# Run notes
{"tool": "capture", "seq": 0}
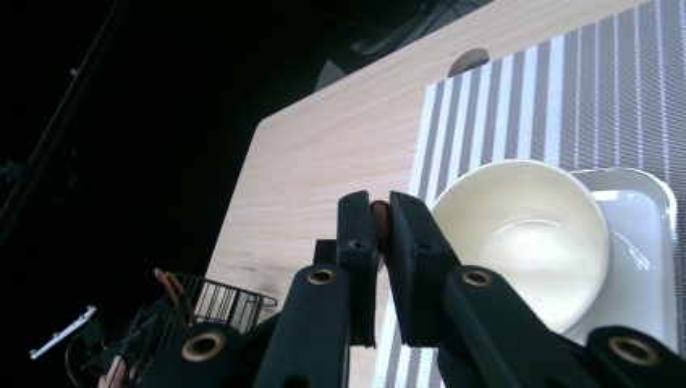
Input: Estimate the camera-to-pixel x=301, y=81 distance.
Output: Around 165.8 centimeters.
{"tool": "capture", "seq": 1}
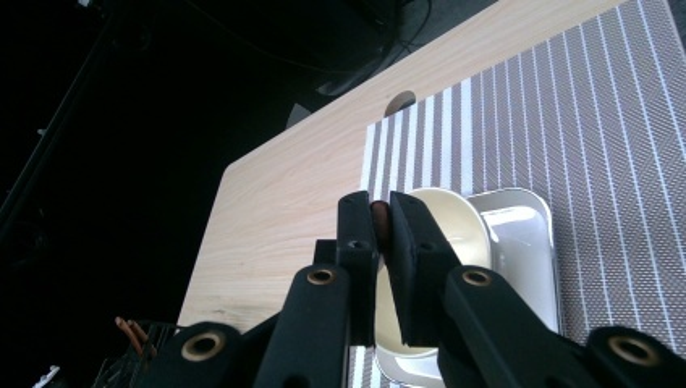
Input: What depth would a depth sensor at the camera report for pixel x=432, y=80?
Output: Around 41.9 centimeters.
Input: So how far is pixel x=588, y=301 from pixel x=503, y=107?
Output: Around 18.3 centimeters.
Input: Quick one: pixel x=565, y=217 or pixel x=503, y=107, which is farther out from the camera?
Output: Pixel x=503, y=107.
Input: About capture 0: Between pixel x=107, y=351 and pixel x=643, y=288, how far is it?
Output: Around 61.4 centimeters.
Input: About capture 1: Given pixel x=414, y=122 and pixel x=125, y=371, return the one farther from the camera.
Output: Pixel x=125, y=371.
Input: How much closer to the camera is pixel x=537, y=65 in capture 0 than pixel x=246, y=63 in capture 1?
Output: 129.1 centimeters.
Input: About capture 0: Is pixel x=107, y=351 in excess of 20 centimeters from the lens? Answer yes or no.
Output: Yes.
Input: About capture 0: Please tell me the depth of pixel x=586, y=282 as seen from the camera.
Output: Around 22.8 centimeters.
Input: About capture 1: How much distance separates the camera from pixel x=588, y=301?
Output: Around 22.3 centimeters.
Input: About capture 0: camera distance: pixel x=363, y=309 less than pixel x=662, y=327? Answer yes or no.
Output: Yes.
